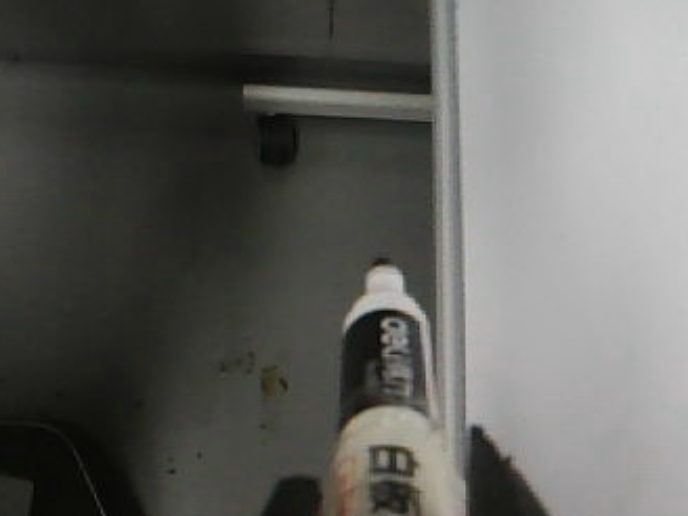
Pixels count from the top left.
1. Tell me the distance from the camera to pixel (481, 355).
~42.9 cm
2. distance camera the metal stand leg @ (340, 108)
~124.6 cm
3. Pixel (531, 294) is it farther from camera than pixel (72, 1)?
no
4. what is distance of pixel (181, 512) to the camera
~108.6 cm
5. How far from the camera would you say the grey floor @ (78, 233) is?
~121.6 cm
6. i need the depth for pixel (263, 296)
~119.8 cm
7. How much distance separates the camera from pixel (682, 254)?
~34.9 cm
